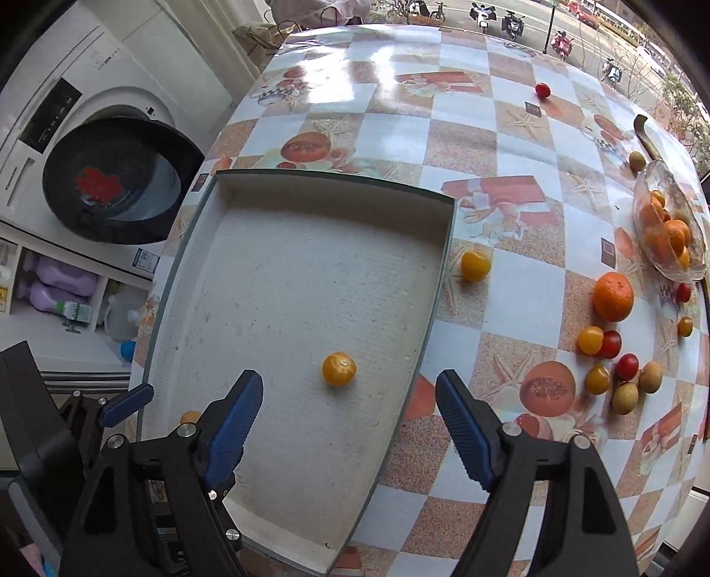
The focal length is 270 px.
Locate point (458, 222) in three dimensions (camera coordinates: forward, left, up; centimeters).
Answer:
(18.9, -8.4, 6.2)

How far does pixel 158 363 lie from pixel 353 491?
0.20m

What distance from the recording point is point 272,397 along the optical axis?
189 millimetres

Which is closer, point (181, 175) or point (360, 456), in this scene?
point (360, 456)

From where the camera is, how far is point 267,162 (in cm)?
24.1

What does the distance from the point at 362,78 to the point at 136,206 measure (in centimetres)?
78.2

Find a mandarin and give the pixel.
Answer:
(613, 295)

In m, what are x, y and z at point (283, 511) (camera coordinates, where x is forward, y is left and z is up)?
(0.170, 0.053, -0.169)

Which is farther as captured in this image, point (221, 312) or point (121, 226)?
point (121, 226)

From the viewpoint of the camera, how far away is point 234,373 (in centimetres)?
20.0

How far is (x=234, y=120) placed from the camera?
27.5cm

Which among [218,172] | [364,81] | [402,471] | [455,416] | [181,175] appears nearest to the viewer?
[455,416]

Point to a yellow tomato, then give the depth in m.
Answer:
(476, 266), 0.164 m

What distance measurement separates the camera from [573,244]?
0.537 ft

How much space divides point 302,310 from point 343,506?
15.4 cm

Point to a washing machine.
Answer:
(116, 187)

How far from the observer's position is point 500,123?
19.5 cm

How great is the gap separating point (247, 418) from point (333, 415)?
0.10 meters

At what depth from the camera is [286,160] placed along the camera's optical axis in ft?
0.77

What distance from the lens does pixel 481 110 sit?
20.2 cm
